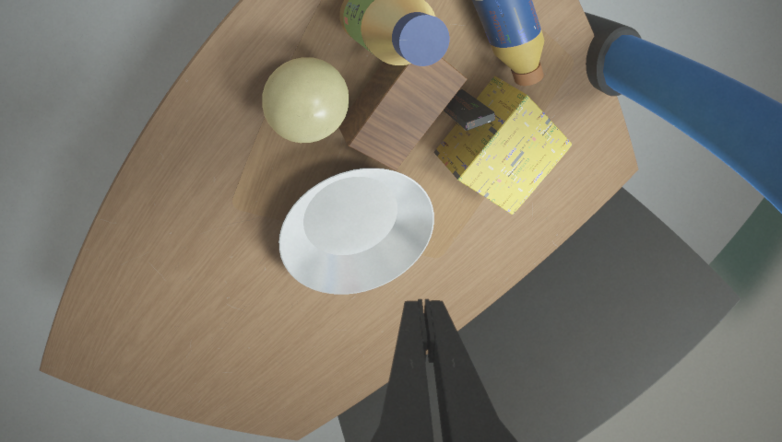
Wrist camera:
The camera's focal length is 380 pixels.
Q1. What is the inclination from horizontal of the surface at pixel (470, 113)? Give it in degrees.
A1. Roughly 90°

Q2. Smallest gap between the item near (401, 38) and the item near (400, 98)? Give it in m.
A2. Roughly 0.012 meters

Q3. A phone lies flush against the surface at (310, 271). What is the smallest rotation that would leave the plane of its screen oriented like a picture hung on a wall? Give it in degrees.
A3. Roughly 38°

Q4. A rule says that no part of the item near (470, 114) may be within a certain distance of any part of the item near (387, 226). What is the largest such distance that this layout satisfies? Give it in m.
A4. Roughly 0.066 meters

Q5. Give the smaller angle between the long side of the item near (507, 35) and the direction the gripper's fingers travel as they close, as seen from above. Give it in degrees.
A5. Roughly 61°

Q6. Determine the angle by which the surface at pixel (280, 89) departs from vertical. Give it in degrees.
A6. Roughly 38°

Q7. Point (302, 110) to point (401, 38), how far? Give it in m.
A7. Roughly 0.092 meters

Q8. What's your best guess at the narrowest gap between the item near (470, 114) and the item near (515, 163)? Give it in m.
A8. Roughly 0.014 meters

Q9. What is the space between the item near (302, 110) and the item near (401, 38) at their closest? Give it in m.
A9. Roughly 0.026 meters

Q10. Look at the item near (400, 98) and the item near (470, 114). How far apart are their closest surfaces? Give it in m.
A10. Roughly 0.013 meters

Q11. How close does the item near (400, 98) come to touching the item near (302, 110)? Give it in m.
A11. Roughly 0.015 meters

